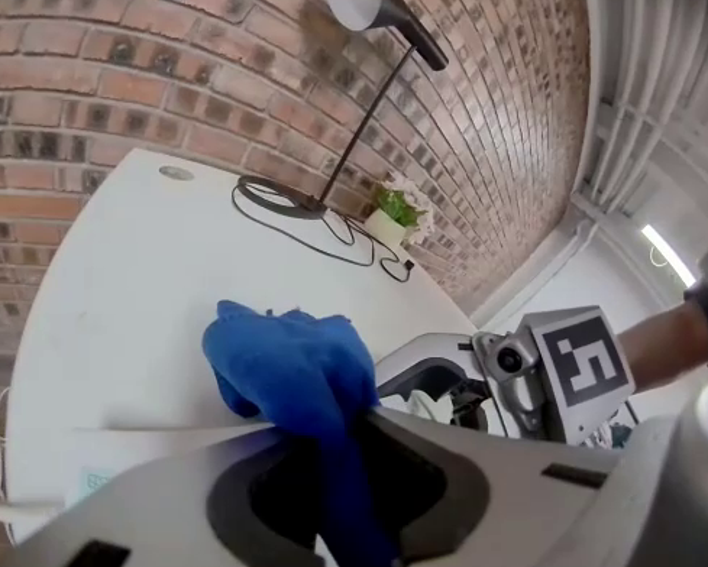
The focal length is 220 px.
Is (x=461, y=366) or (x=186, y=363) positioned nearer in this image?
(x=186, y=363)

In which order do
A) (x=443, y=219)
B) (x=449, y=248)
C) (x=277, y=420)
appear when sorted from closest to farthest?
(x=277, y=420), (x=443, y=219), (x=449, y=248)

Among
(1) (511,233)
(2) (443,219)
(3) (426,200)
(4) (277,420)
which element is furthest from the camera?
(1) (511,233)

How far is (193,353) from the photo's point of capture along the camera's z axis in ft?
0.378

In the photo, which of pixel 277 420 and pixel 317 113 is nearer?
pixel 277 420

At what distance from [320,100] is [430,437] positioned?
1.805ft

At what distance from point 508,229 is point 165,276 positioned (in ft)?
6.408

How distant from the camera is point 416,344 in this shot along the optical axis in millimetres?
159

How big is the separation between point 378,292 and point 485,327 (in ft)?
10.891

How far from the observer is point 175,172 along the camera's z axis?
0.870 ft

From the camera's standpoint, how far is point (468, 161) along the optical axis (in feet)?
2.428

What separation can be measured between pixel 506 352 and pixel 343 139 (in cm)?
53.5

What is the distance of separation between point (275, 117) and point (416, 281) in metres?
0.494

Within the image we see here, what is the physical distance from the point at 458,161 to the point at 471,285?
1.562 meters

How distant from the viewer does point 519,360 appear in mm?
120

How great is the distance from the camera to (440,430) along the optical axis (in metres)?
0.068

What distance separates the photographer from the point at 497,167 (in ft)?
2.812

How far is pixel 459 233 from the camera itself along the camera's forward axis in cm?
111.2

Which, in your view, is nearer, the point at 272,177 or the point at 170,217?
the point at 170,217

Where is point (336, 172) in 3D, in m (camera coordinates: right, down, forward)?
(-0.036, -0.245, 0.455)

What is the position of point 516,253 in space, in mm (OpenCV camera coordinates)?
(1823, -358, 2160)

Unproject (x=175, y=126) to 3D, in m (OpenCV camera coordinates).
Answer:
(-0.309, -0.289, 0.273)

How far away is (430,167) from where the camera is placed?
674 mm
